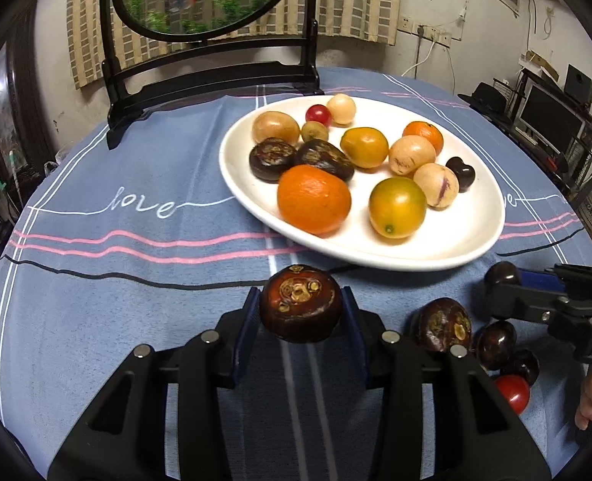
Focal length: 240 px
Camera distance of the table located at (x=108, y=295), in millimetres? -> 115 mm
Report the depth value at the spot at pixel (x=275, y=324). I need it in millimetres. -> 103 mm
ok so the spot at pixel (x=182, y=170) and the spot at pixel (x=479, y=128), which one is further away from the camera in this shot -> The spot at pixel (x=479, y=128)
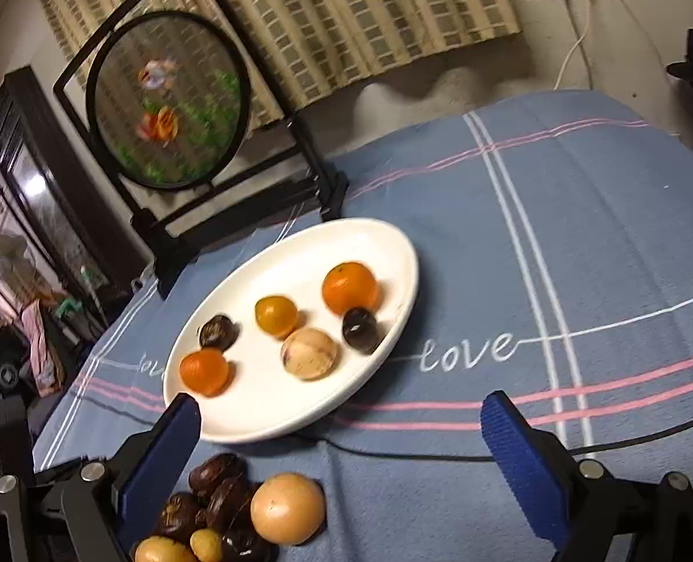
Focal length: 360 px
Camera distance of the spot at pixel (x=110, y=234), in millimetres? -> 1437 mm
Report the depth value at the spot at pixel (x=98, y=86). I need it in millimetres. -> 405 mm
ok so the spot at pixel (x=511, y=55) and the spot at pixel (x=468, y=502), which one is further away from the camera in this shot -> The spot at pixel (x=511, y=55)
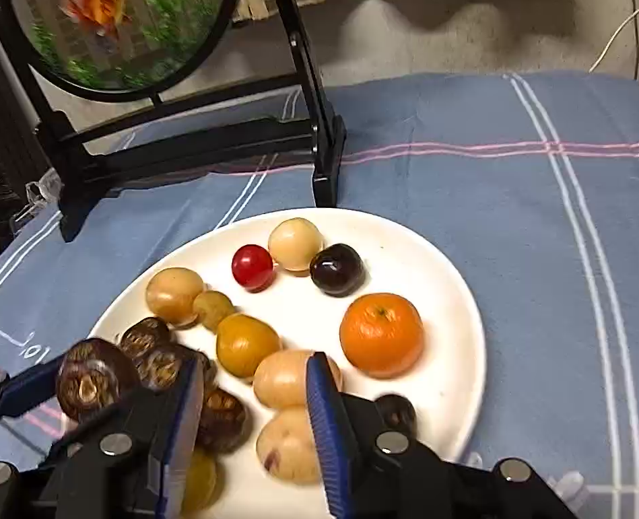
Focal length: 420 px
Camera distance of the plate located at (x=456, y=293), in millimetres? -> 223 mm
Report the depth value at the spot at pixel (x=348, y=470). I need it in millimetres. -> 70 mm
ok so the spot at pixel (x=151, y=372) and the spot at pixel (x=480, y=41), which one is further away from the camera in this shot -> The spot at pixel (x=480, y=41)
